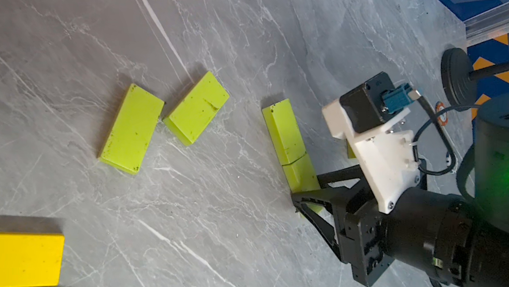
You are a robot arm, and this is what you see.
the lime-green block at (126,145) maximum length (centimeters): 6.0
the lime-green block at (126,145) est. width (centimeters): 2.9
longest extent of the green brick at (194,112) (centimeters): 6.2
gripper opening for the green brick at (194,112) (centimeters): 3.0
